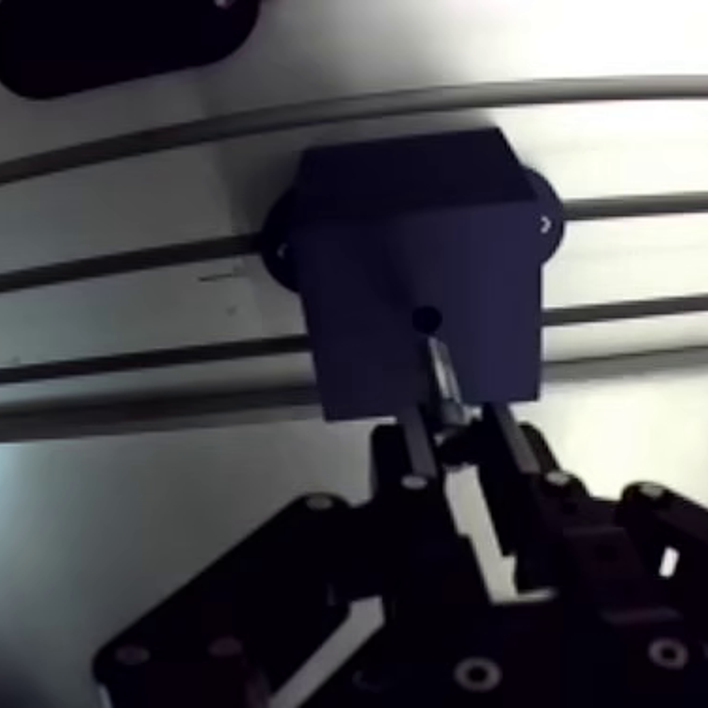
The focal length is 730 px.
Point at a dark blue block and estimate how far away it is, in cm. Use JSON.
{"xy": [370, 245], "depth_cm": 20.9}
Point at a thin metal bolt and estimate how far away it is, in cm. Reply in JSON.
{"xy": [439, 371], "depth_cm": 19.6}
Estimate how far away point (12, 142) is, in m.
0.262
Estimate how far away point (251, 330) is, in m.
0.311
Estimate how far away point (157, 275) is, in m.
0.297
